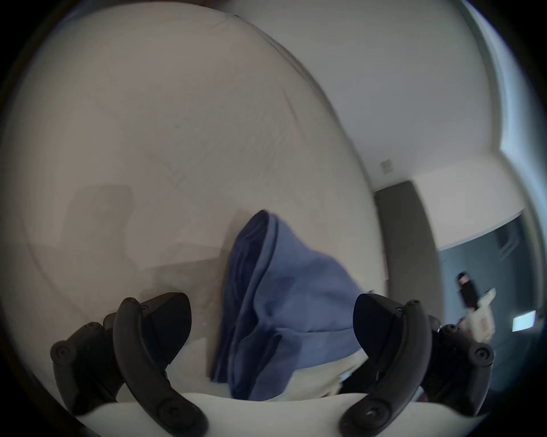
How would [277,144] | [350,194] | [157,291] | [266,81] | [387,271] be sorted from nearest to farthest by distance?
[157,291] → [277,144] → [266,81] → [350,194] → [387,271]

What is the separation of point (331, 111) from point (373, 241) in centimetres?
73.5

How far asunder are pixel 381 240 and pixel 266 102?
4.429ft

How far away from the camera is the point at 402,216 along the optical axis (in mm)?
1234

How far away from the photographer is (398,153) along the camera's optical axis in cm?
118.0

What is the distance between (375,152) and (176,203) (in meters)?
1.685

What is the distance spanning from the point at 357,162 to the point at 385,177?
83.7 cm

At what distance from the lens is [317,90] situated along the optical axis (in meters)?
0.658

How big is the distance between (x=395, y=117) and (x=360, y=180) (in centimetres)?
86.8

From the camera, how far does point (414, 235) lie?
1060 mm

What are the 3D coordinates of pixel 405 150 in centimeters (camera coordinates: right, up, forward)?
(125.8, 66.5, 112.2)

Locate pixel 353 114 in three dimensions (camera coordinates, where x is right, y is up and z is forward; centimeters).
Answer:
(64.8, 85.5, 103.7)

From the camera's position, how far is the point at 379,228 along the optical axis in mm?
1238

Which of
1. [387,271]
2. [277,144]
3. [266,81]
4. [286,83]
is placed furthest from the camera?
[387,271]

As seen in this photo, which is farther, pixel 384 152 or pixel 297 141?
pixel 384 152

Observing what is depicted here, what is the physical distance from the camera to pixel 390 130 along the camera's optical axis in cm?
103.3

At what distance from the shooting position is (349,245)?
332 mm

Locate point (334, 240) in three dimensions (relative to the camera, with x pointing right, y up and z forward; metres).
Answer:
(0.102, -0.037, 0.263)

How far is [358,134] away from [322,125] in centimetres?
107.7

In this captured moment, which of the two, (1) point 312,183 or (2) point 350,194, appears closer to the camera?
(1) point 312,183

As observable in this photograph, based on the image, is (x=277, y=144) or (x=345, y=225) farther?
(x=345, y=225)

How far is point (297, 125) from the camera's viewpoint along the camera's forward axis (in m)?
0.257

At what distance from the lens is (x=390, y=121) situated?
37.90 inches
